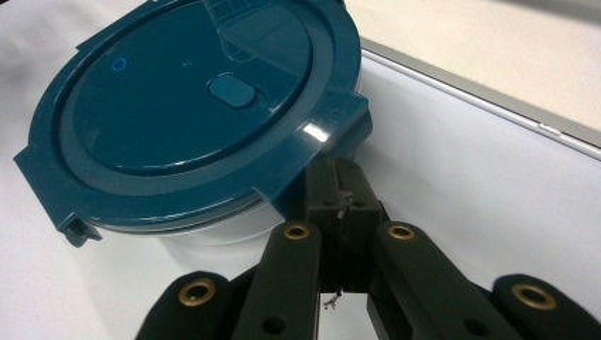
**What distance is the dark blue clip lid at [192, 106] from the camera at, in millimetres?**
Around 114 millimetres.

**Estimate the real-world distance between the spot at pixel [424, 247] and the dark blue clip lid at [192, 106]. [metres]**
Around 0.091 metres.

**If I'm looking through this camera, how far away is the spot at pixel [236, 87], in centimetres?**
Around 11.4 centimetres.

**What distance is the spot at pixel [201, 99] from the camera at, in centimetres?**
Around 11.5 centimetres.

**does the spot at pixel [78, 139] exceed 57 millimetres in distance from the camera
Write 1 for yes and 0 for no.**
1

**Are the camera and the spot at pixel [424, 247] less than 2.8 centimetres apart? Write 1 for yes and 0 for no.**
0

